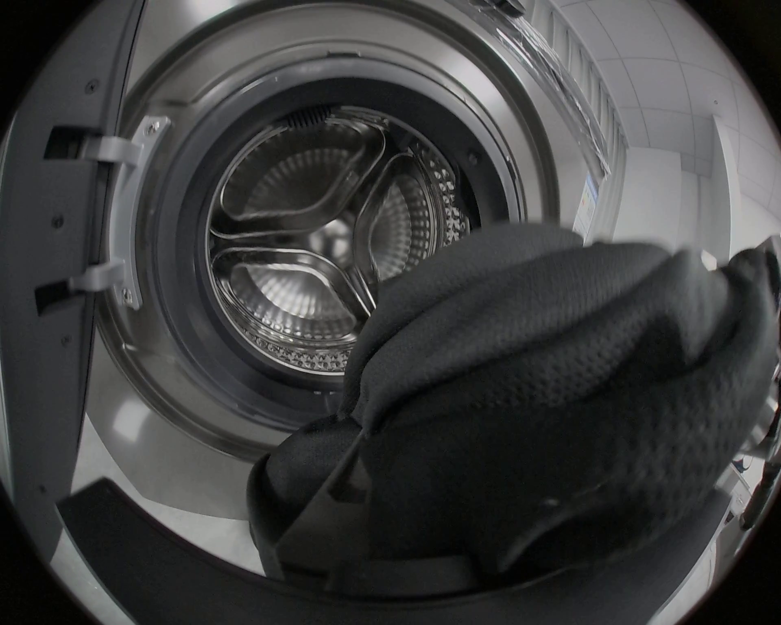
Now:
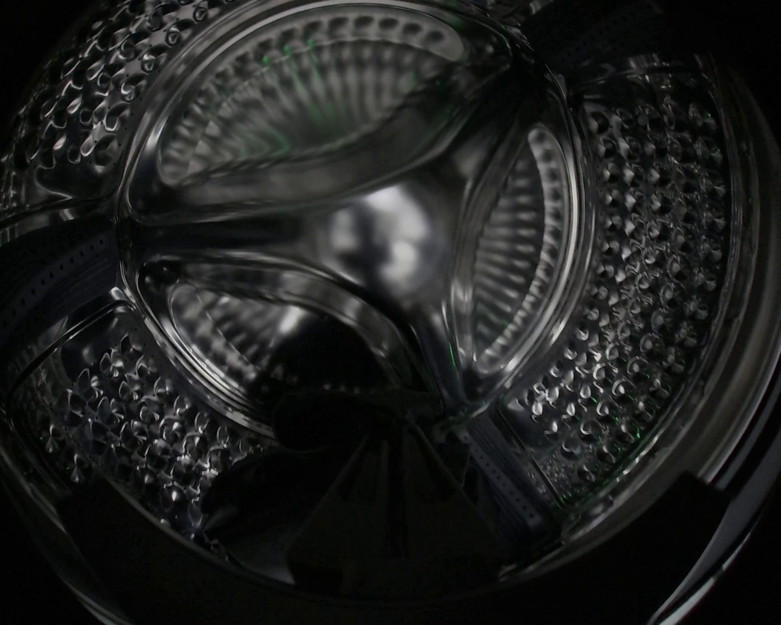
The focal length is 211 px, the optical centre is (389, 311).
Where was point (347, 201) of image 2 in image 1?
[317, 228]
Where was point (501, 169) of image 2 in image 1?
[376, 205]
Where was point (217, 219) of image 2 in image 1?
[264, 236]
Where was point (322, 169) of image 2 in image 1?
[306, 217]
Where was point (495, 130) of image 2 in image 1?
[372, 189]
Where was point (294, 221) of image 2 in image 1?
[297, 236]
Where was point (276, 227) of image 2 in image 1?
[290, 238]
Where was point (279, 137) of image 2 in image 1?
[288, 203]
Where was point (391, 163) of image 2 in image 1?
[330, 213]
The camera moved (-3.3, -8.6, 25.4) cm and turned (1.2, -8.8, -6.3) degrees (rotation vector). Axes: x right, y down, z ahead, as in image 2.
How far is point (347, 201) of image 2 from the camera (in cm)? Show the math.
Match in image 1: (317, 228)
Lens distortion: too large to triangulate
Depth ≈ 12.4 cm
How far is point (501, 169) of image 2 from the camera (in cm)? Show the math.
Match in image 1: (376, 205)
Lens distortion: too large to triangulate
Depth ≈ 13.5 cm
